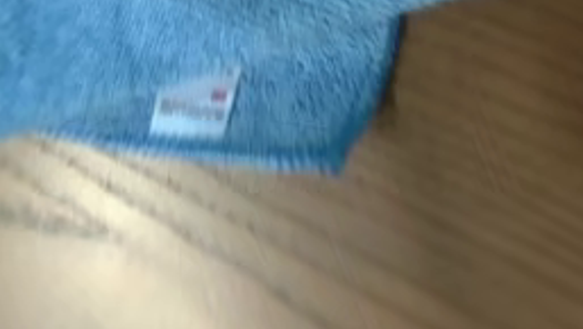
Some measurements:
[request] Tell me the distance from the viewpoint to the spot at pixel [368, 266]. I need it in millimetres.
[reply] approximately 187 millimetres
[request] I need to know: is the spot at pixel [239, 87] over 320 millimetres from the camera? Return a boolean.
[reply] false
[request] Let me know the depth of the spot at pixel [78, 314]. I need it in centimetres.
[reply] approximately 20.7 centimetres
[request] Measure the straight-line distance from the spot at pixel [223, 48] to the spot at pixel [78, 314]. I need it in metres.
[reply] approximately 0.095 metres
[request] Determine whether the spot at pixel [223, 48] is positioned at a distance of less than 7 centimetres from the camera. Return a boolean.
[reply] false
